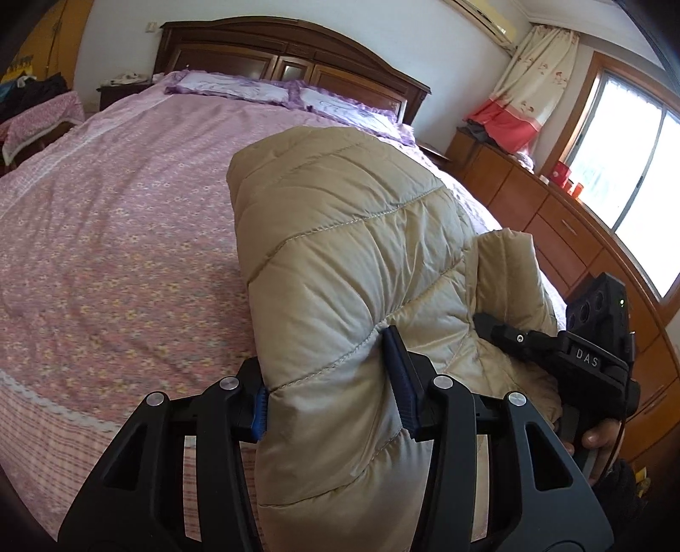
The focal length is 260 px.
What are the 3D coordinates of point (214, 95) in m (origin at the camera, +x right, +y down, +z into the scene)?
(-0.593, -0.856, 0.930)

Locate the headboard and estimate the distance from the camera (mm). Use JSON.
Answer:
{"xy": [293, 55], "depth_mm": 1277}

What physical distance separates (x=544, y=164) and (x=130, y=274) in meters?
2.493

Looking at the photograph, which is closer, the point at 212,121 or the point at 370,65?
the point at 212,121

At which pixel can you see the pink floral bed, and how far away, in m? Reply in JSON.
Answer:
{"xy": [119, 238], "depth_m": 0.202}

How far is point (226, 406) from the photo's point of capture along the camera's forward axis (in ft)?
0.216

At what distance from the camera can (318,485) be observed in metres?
0.075

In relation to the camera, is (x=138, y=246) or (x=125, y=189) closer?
(x=138, y=246)

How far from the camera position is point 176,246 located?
231 mm

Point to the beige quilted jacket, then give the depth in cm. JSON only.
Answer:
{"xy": [340, 263], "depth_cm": 10.9}

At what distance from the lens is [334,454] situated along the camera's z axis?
0.081 metres

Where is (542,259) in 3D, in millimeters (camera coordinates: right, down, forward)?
(1291, -80, 1247)

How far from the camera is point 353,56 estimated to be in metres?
1.360

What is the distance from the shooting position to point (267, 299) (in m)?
0.097

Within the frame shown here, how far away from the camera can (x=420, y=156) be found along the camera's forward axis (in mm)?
1299

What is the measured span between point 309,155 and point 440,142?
2.410 meters

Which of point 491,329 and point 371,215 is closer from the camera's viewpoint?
point 371,215

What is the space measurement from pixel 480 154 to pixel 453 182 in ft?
3.455

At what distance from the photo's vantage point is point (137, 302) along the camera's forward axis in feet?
0.553

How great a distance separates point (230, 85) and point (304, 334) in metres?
1.527
